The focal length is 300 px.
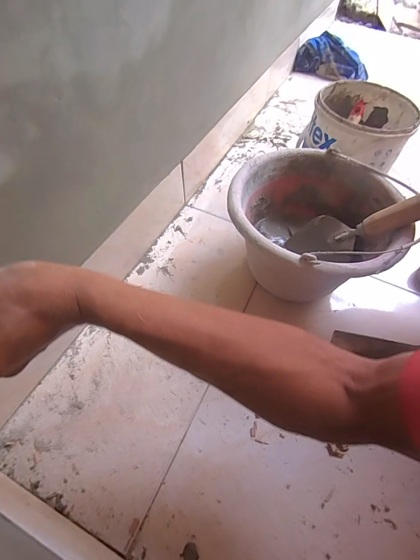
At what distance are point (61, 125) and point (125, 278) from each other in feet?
0.862

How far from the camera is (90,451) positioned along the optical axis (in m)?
0.368

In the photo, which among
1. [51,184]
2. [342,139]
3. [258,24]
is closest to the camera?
[51,184]

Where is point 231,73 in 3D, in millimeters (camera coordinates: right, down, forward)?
(44, -407, 579)

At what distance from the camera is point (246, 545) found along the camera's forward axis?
326mm

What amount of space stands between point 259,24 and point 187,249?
19.76 inches

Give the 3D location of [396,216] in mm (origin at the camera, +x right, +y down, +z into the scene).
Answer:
(245, -83, 382)

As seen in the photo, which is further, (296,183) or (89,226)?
(296,183)

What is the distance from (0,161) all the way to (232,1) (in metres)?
0.481

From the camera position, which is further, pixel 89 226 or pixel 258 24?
pixel 258 24

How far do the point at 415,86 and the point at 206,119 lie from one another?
141.5 cm

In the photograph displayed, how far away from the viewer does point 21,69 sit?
0.241 meters

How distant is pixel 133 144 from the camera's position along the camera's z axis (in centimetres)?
41.1

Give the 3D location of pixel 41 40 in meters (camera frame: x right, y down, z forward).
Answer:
(-0.138, -0.197, 0.245)

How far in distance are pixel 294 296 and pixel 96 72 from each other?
40.4 centimetres

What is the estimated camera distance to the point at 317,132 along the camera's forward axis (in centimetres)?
51.8

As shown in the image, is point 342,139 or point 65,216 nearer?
point 65,216

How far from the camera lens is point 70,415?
387 millimetres

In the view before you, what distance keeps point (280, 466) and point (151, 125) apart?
0.489m

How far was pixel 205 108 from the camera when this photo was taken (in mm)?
542

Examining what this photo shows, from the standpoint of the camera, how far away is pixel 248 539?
32.9 centimetres

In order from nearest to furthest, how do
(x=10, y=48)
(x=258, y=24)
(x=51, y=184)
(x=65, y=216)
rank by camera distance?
(x=10, y=48) → (x=51, y=184) → (x=65, y=216) → (x=258, y=24)

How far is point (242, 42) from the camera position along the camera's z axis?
1.866 feet
